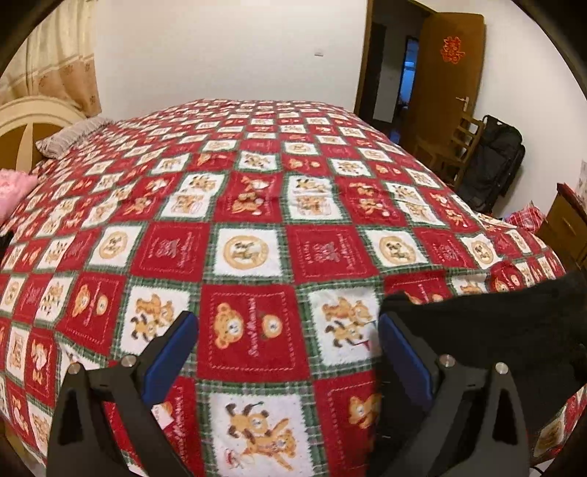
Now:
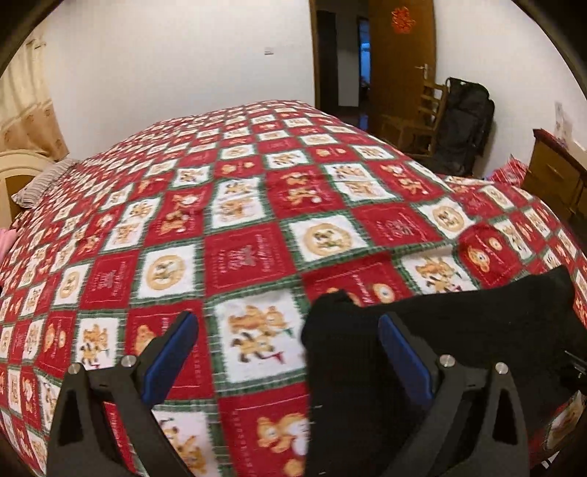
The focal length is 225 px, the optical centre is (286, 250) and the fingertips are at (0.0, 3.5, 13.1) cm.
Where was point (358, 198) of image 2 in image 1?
[417, 219]
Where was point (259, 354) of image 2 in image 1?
[350, 340]
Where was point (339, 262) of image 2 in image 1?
[410, 272]
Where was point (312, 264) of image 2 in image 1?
[391, 270]
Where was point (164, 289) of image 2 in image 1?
[246, 269]
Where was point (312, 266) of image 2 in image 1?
[391, 271]
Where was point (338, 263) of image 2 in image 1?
[409, 272]
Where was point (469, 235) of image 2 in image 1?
[497, 269]
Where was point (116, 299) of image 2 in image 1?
[184, 271]
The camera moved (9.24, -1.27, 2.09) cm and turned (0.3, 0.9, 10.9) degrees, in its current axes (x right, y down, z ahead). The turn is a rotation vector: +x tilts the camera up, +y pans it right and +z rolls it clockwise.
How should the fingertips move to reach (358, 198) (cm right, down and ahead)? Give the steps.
Same point in image 1: (417, 219)
Lens distortion: too large to triangulate
Estimated depth ≈ 29.9 cm
Right of the camera ≈ 10.0 cm
Down from the camera ≈ -7.3 cm
From the fingertips = (right, down, depth) − fingertips = (10.0, -7.3, 29.9) − (0.0, 3.5, 13.1) = (10.0, -10.8, 16.8) cm
Is that point where the fingertips would close? no
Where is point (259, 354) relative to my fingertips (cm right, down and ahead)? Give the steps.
Same point in image 1: (350, 340)
Lens distortion: too large to triangulate
Estimated depth ≈ 16.8 cm
Right of the camera ≈ -2.2 cm
Down from the camera ≈ 8.5 cm
From the fingertips = (right, down, depth) − fingertips = (-2.2, 8.5, 16.8) − (0.0, 3.5, 13.1) = (-2.2, 5.0, 3.7) cm
Is that point where the fingertips would close? no
